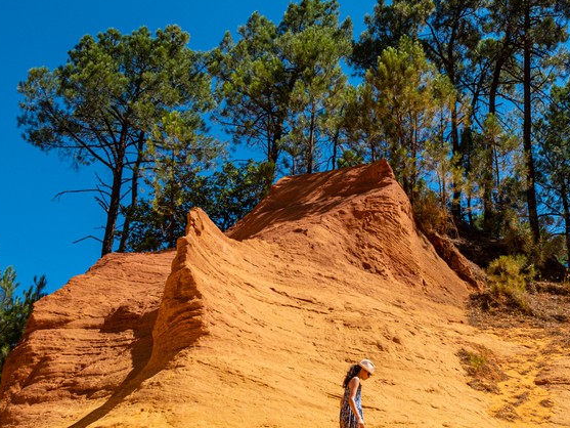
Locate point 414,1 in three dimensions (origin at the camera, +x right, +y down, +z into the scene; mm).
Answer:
(6079, -9910, 31040)

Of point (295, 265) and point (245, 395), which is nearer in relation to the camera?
point (245, 395)

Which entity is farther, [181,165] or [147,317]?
[181,165]

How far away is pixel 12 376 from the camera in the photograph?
40.8 feet

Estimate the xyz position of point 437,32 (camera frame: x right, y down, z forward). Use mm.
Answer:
(7061, -8402, 30653)

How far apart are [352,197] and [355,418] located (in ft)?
37.7

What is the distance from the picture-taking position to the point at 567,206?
30.1m

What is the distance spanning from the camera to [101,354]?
12.2 metres

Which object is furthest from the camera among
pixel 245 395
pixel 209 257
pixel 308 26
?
pixel 308 26

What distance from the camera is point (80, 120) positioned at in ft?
97.1

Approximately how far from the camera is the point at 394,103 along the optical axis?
73.7ft

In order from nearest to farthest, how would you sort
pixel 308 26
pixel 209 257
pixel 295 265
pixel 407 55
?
pixel 209 257 < pixel 295 265 < pixel 407 55 < pixel 308 26

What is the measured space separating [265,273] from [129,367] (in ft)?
11.8

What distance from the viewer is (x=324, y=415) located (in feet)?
30.5

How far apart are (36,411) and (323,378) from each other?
15.3 feet

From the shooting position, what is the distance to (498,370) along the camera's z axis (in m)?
12.9

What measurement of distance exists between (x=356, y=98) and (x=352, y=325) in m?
13.2

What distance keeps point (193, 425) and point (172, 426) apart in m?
0.25

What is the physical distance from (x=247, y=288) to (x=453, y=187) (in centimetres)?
1216

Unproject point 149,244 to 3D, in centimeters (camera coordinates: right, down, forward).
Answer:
(-531, 120, 2725)

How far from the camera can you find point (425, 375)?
458 inches

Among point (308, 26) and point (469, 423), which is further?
point (308, 26)

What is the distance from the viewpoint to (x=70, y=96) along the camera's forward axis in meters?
29.5
